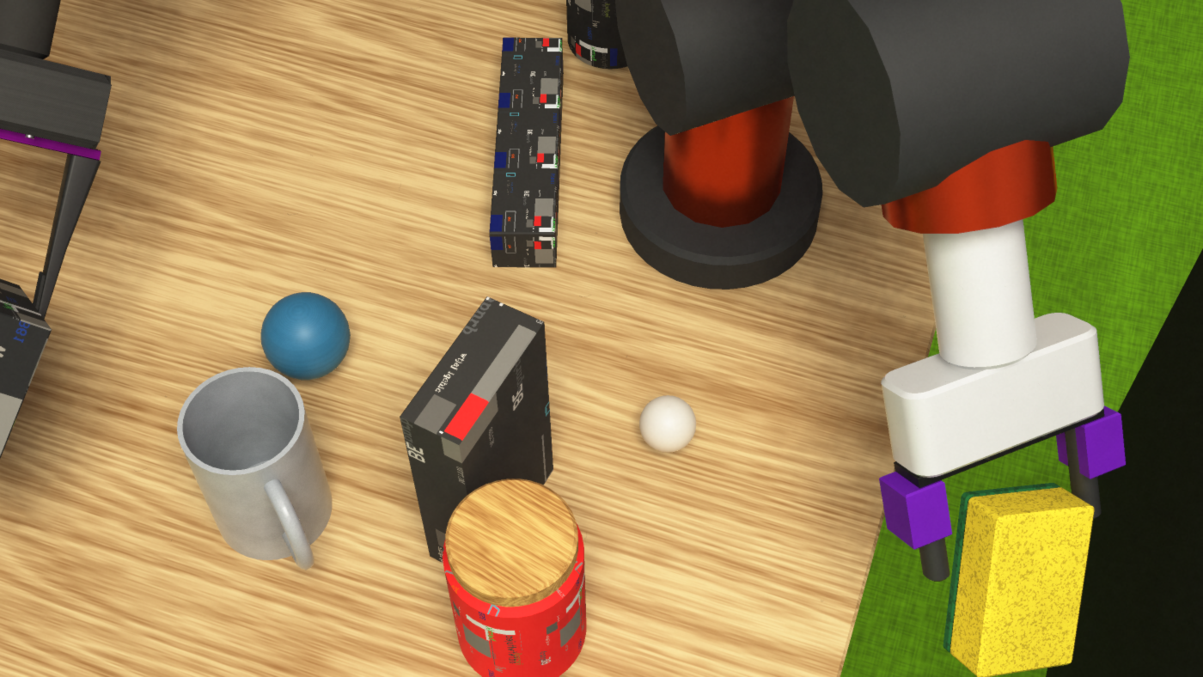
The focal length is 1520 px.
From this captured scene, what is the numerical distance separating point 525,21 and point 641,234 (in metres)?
0.251

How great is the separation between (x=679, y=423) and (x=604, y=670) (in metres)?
0.158

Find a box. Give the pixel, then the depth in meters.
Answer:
[479, 415], 0.792 meters

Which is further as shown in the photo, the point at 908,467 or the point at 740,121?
the point at 740,121

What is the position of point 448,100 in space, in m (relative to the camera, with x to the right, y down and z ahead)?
(-0.115, -0.178, 1.140)

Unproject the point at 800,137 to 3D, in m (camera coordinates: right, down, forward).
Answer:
(0.146, -0.147, 1.117)

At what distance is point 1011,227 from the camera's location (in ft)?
2.349

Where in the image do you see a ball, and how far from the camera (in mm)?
(668, 423), 940 mm

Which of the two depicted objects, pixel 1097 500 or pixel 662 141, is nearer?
pixel 1097 500

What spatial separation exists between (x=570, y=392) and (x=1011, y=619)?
1.075ft

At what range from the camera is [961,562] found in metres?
0.805

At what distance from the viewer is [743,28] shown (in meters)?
0.875

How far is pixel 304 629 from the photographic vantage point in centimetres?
90.0

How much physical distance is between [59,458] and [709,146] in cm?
45.6

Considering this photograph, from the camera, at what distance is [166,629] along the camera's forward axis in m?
0.900

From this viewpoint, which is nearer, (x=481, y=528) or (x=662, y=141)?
(x=481, y=528)

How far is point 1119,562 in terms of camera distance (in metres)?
1.411

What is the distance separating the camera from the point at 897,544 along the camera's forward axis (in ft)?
5.740

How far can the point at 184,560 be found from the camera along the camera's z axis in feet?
3.036
